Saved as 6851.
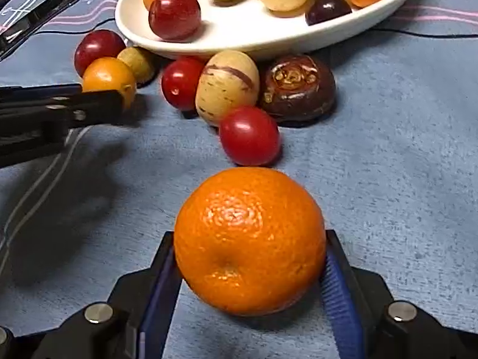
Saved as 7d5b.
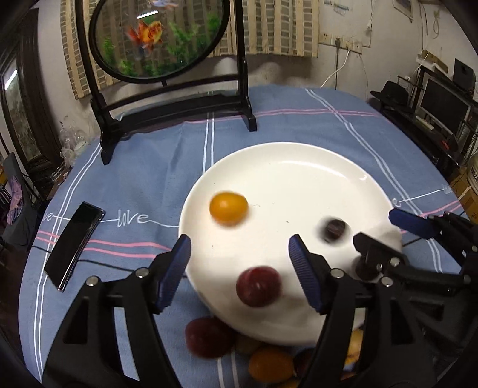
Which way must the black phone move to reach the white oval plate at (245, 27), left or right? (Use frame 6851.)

Right

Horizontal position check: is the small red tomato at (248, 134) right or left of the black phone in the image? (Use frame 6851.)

Right

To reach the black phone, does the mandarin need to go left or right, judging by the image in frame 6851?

Left

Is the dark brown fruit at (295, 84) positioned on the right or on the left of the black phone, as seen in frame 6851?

Right

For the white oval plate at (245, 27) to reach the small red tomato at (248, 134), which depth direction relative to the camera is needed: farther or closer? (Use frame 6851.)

Closer

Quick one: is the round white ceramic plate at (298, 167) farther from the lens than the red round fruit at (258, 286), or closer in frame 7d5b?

Farther

